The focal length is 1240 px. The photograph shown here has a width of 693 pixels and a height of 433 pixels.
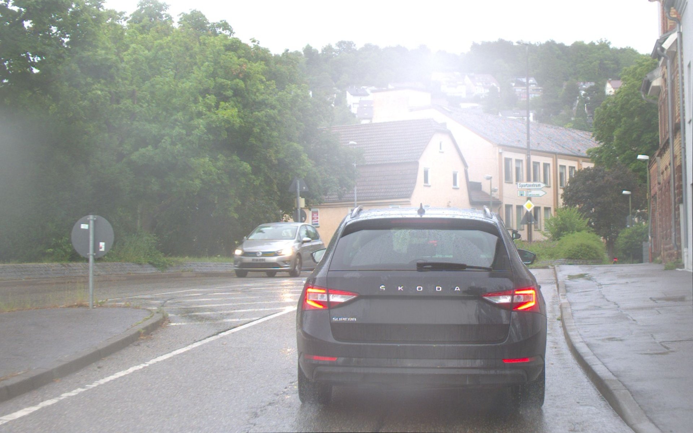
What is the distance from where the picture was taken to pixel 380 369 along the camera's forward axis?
25.4 ft

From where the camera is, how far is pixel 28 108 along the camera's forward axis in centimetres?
2836

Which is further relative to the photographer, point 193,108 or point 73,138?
point 193,108

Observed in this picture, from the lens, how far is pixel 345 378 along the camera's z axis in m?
7.73

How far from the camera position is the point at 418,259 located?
7.80m

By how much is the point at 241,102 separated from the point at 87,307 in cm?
2427

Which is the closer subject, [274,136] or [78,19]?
[78,19]

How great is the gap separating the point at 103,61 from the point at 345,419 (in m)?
21.8

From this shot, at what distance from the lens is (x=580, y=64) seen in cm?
1681

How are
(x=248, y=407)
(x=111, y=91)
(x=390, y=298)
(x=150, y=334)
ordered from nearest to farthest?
1. (x=390, y=298)
2. (x=248, y=407)
3. (x=150, y=334)
4. (x=111, y=91)

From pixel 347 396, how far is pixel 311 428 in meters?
0.31

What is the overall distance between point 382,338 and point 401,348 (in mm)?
139

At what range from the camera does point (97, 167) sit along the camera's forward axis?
30.2m

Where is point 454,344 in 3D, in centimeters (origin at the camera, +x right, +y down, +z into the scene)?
(69, 82, 768)

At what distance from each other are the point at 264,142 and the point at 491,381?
36.4m

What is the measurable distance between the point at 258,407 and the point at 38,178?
21.8m

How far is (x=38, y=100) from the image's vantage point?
28093 mm

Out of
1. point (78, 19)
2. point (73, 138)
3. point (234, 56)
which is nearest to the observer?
point (78, 19)

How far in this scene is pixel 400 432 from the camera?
25.8 ft

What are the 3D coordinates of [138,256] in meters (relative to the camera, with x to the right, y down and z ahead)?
(-5.34, 1.14, 32.04)

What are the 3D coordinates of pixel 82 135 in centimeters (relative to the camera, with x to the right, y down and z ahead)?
(-647, -189, 3050)

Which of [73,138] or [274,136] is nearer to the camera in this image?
[73,138]

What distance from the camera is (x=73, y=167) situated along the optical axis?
2995 centimetres
